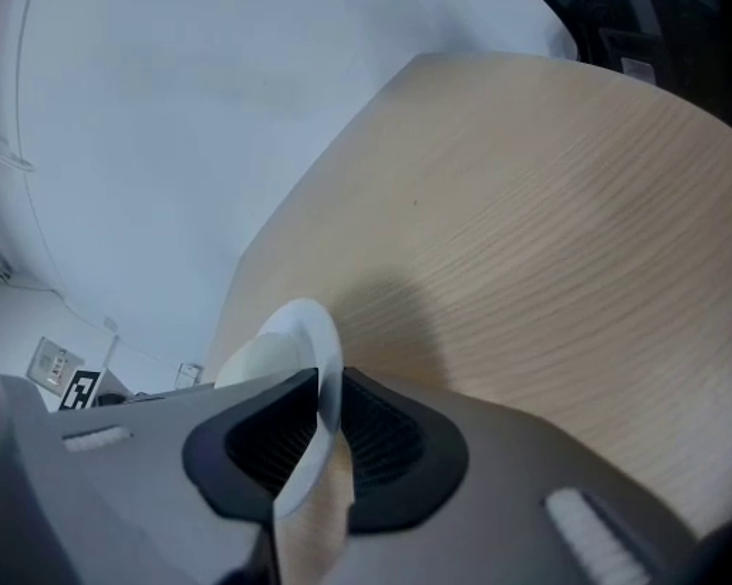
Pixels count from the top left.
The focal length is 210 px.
What's the depth of the spot at pixel 191,277 in this frame?
Its depth is about 88.9 cm.
What's the distance to the spot at pixel 451,163 from the camera position?
That's 18.8 cm.
Depth estimate for the spot at pixel 489,236, please.
Approximately 14.3 cm.
nearer the camera? the spot at pixel 138,276 or the spot at pixel 182,352
The spot at pixel 138,276 is closest.
How far into the scene is the spot at pixel 439,118, counting from the camera?
I'd say 21.8 cm.
Give the 3D distance separating the spot at pixel 138,276 and the spot at pixel 191,277.
About 40.6 cm apart.
